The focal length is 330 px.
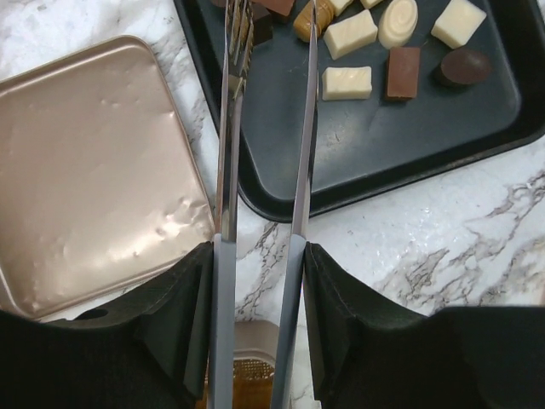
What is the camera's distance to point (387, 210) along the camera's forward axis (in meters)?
0.26

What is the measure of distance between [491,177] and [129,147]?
0.934ft

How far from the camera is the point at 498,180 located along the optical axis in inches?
10.05

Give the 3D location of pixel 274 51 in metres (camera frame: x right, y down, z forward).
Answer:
(-0.001, -0.123, 0.261)

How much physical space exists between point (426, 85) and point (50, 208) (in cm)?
31.4

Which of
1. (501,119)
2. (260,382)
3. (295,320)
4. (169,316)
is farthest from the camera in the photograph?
(501,119)

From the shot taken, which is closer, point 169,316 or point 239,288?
point 169,316

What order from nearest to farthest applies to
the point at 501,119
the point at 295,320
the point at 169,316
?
the point at 169,316 → the point at 295,320 → the point at 501,119

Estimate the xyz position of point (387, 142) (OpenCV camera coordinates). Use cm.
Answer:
(8.7, -5.1, 25.7)

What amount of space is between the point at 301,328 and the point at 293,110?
17.2 cm

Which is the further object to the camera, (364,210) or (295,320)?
(364,210)

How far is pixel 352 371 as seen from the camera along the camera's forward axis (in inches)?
2.48

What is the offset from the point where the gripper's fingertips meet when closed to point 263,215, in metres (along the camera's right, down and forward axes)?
(-0.002, -0.014, 0.091)

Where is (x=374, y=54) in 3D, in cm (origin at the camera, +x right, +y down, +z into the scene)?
(7.7, -12.0, 25.7)

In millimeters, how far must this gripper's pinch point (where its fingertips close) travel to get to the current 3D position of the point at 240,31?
105

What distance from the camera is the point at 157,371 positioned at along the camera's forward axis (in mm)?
74

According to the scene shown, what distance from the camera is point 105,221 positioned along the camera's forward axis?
266mm

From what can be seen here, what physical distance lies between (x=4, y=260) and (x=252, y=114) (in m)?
0.24

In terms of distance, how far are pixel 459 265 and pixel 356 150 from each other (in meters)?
0.12

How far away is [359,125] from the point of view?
25.8 centimetres

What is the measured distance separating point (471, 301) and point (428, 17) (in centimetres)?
22.2

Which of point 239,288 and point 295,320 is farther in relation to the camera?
point 239,288

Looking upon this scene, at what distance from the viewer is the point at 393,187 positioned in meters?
0.23

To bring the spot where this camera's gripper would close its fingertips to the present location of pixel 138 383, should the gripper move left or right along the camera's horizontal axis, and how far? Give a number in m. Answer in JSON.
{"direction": "left", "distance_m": 0.020}

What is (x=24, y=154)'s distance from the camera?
27.0 centimetres

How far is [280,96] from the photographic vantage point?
26.1 cm

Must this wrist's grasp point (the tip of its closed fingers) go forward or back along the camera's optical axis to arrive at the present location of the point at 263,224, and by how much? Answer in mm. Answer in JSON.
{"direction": "forward", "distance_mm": 115}
